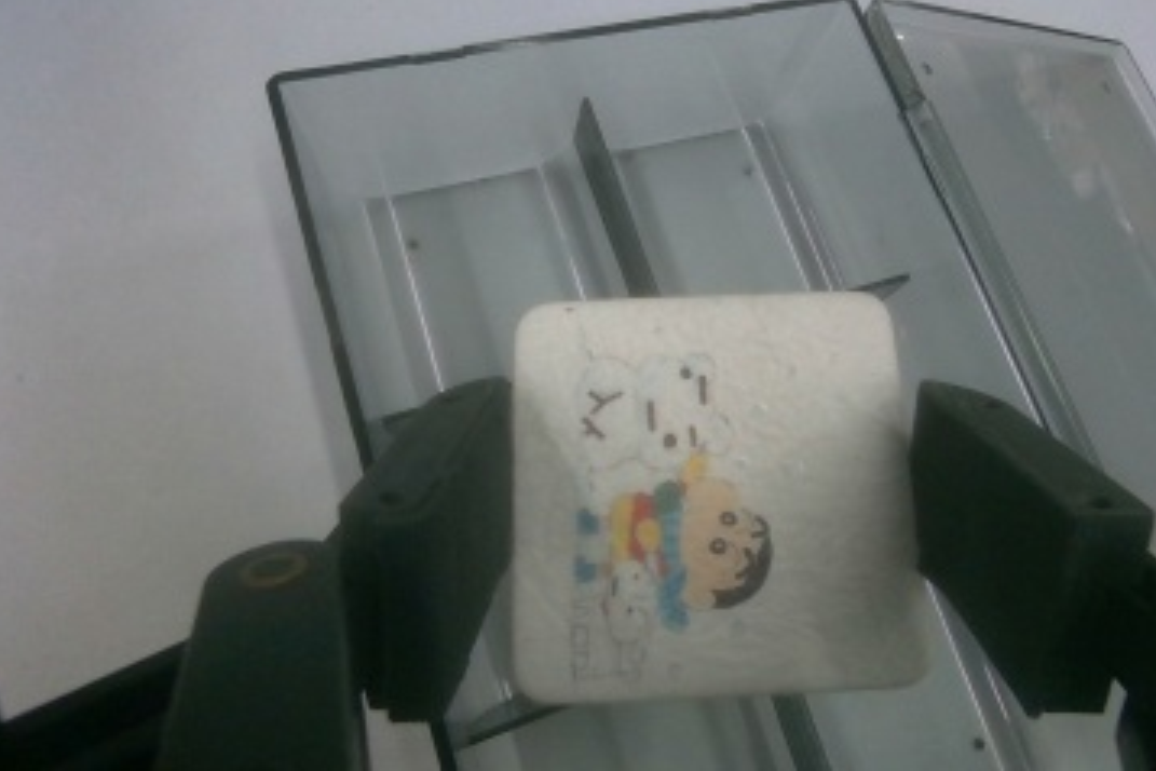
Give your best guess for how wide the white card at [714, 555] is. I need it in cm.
5.1cm, roughly.
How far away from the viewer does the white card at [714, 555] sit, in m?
That's 0.089m.
